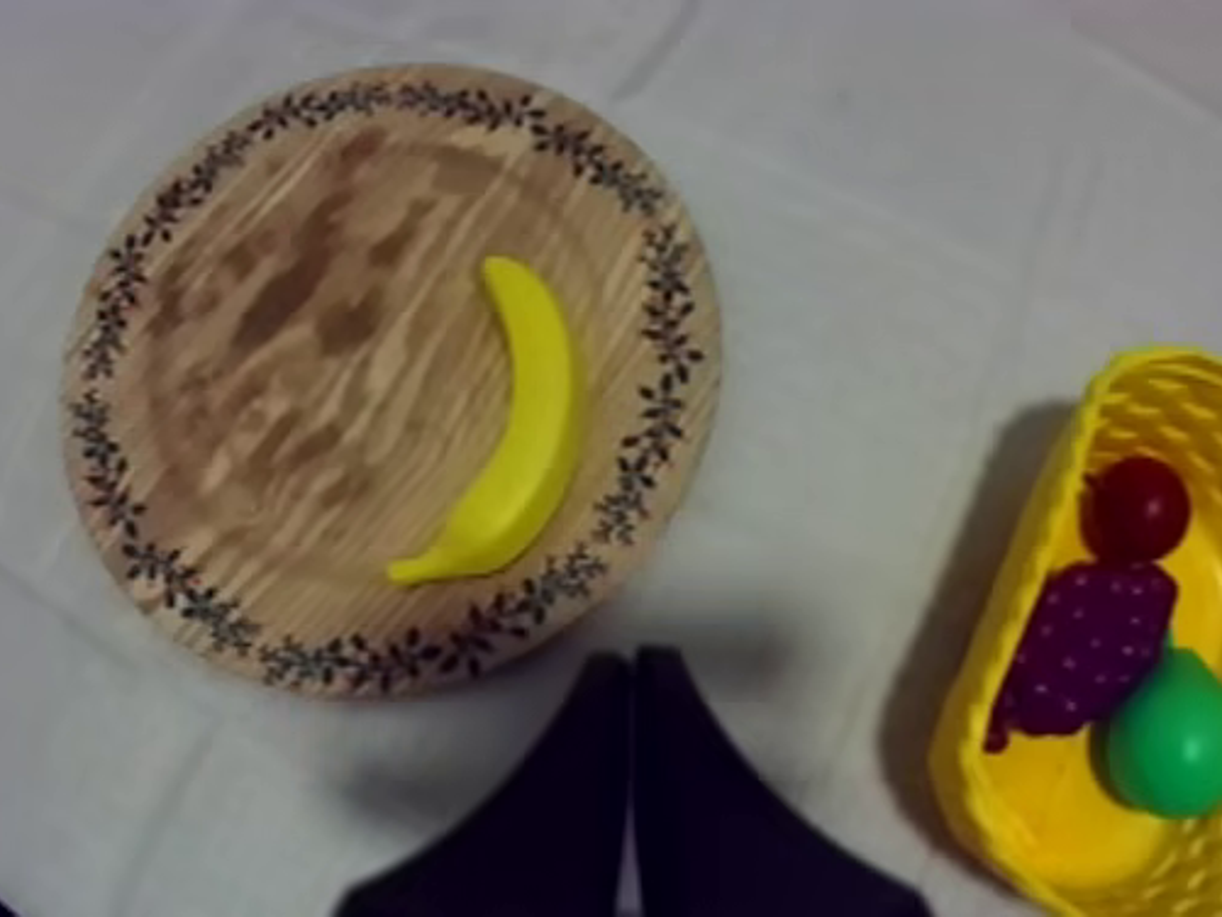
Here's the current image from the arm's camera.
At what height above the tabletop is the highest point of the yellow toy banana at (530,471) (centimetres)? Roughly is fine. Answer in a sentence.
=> The top of the yellow toy banana at (530,471) is 4 centimetres above the tabletop.
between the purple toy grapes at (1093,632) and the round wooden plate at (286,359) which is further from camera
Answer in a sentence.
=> Of the purple toy grapes at (1093,632) and the round wooden plate at (286,359), the camera is farther from the round wooden plate.
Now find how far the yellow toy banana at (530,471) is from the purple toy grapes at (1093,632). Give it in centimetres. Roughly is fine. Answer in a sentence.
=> Taking depth into account, the purple toy grapes at (1093,632) and the yellow toy banana at (530,471) are 23 centimetres apart.
